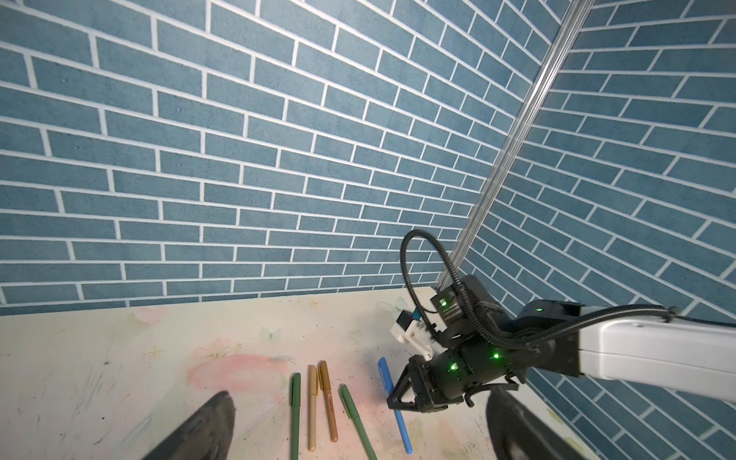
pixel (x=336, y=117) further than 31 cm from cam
yes
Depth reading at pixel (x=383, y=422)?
about 47 cm
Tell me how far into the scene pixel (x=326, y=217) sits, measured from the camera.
about 61 cm
